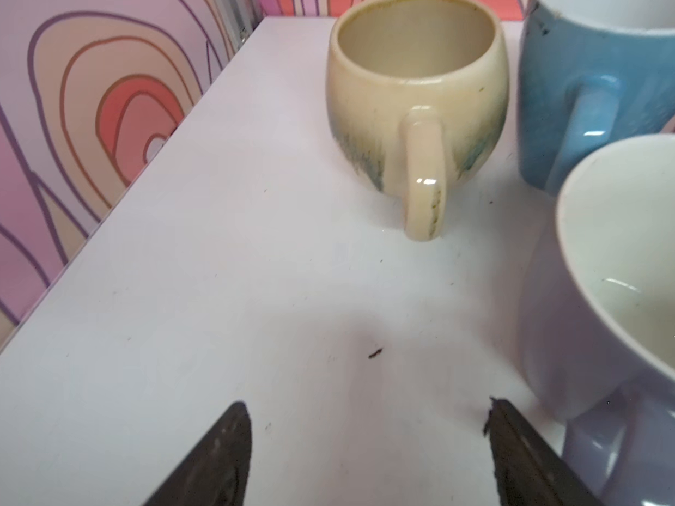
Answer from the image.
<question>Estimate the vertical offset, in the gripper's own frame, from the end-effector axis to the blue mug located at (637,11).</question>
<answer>up 3.6in</answer>
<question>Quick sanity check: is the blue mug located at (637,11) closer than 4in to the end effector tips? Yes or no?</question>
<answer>no</answer>
